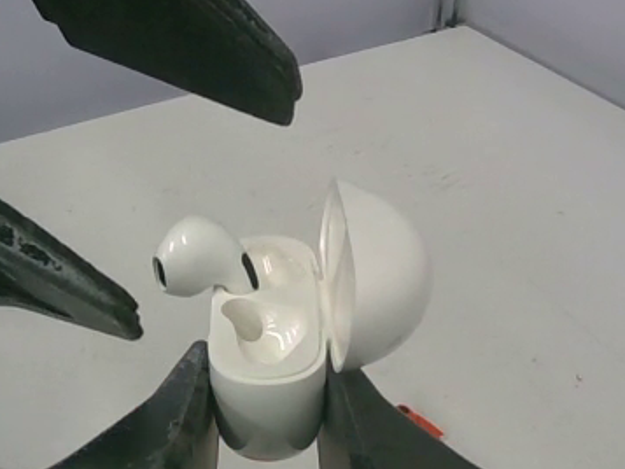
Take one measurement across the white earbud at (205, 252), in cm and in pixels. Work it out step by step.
True size ≈ 1.3 cm
Edge pixels: (204, 217), (206, 287)
Size in pixels = √((206 - 204)² + (287 - 217)²) = 70 px
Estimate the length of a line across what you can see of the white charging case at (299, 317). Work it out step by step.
True size ≈ 4.5 cm
Edge pixels: (219, 405), (397, 211)
Size in pixels = √((397 - 219)² + (405 - 211)²) = 263 px
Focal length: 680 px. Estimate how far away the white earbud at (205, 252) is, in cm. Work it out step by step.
Depth = focal length · true size / size in pixels = 680 · 1.3 / 70 = 12.6 cm
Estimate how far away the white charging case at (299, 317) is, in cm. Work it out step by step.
Depth = focal length · true size / size in pixels = 680 · 4.5 / 263 = 11.6 cm
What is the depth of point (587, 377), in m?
0.42
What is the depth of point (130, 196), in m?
0.59
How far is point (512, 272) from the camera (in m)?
0.50
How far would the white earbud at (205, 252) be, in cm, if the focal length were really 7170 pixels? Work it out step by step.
Depth = focal length · true size / size in pixels = 7170 · 1.3 / 70 = 133.2 cm
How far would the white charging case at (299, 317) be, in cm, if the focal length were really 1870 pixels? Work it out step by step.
Depth = focal length · true size / size in pixels = 1870 · 4.5 / 263 = 32.0 cm
